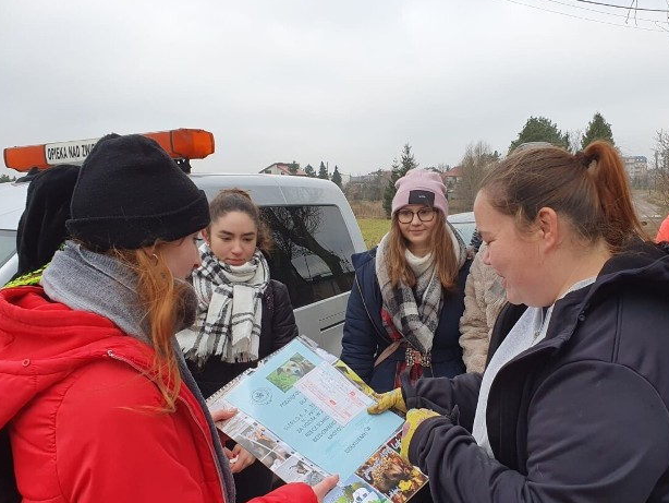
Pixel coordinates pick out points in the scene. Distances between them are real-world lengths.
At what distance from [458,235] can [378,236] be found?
11959mm

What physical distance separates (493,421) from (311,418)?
2.49 feet

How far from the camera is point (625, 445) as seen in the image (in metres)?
0.99

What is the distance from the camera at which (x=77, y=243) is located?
4.29 ft

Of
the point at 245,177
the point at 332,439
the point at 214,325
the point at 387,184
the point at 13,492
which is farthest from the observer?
the point at 387,184

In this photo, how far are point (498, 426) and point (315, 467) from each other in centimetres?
68

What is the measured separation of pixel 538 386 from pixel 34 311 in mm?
980

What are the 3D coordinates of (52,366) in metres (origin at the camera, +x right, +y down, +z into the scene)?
(-0.51, 0.21, 1.11)

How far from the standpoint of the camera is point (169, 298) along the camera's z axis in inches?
50.3

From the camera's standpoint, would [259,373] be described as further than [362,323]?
No

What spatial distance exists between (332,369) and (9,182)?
8.20ft

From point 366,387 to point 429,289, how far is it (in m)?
0.78

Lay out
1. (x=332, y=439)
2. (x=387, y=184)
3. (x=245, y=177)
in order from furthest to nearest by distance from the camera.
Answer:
(x=387, y=184), (x=245, y=177), (x=332, y=439)

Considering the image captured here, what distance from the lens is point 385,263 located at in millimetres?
2796

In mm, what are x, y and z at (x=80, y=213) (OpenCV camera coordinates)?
(-519, -77, 1268)

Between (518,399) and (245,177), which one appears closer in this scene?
(518,399)

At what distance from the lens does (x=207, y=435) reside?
4.38 feet

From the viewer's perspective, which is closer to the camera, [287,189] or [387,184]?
[287,189]

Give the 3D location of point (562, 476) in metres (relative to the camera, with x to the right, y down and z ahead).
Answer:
(0.40, 0.39, 1.01)

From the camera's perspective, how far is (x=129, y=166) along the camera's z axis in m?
1.28

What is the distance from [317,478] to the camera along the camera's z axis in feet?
5.60

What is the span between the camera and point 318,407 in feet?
6.32

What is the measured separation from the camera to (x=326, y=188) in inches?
180
